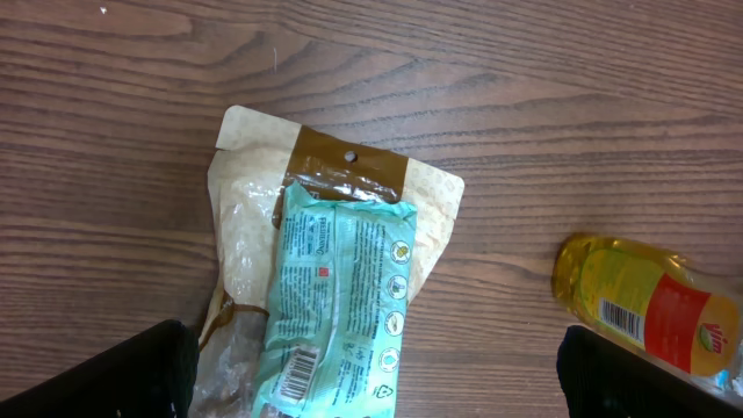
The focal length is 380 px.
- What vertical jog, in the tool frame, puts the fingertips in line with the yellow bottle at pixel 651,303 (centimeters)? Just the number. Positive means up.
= -6.8
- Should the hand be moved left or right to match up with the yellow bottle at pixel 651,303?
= right
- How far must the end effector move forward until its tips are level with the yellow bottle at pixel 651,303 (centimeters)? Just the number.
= 9.6
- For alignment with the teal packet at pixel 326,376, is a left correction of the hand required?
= yes
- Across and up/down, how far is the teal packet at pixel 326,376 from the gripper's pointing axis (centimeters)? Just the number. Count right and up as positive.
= [-2.3, -9.3]
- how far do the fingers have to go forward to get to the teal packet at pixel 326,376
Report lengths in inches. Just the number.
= 2.7
